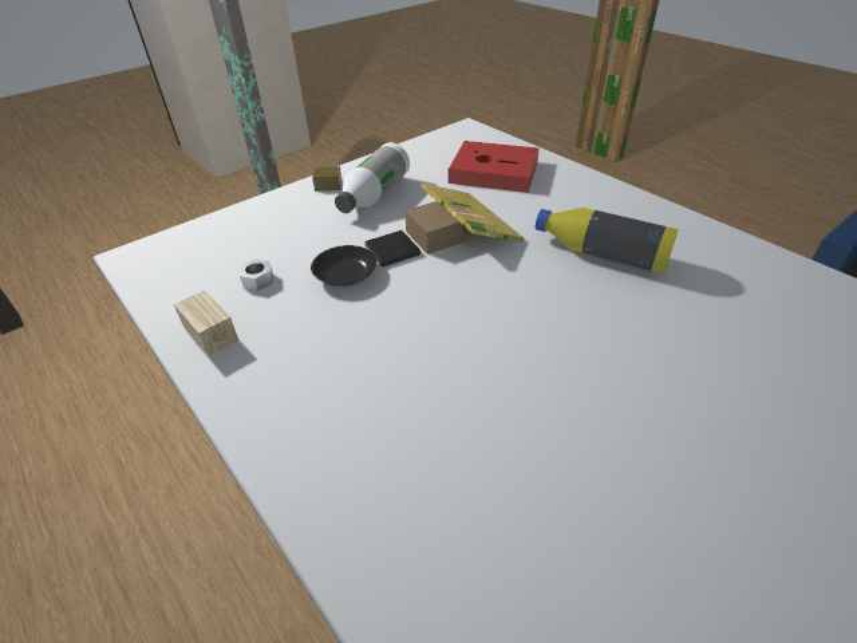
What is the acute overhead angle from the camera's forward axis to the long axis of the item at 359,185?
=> around 27°
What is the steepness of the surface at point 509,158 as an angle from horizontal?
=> around 0°
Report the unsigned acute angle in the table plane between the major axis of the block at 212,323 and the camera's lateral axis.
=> around 48°
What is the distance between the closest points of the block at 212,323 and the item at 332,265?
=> around 12.1 cm
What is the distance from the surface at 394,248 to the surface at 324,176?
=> around 22.2 cm
